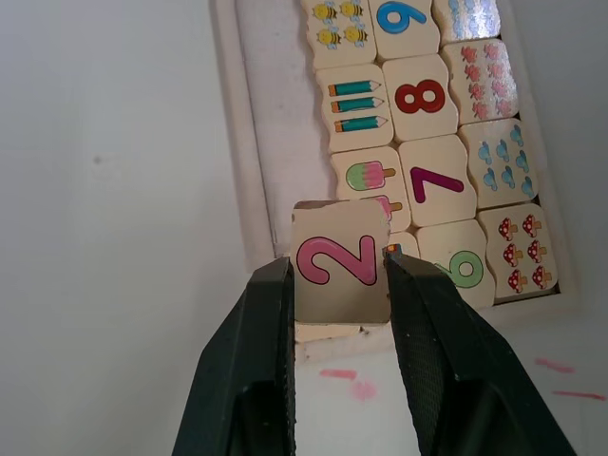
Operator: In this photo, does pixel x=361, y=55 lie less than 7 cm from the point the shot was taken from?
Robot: no
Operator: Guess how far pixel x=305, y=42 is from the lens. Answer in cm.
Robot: Estimated at 15.9 cm.
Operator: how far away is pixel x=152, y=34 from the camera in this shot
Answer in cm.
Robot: 15.9 cm or so.
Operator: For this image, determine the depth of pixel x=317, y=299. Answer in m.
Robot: About 0.096 m from the camera.
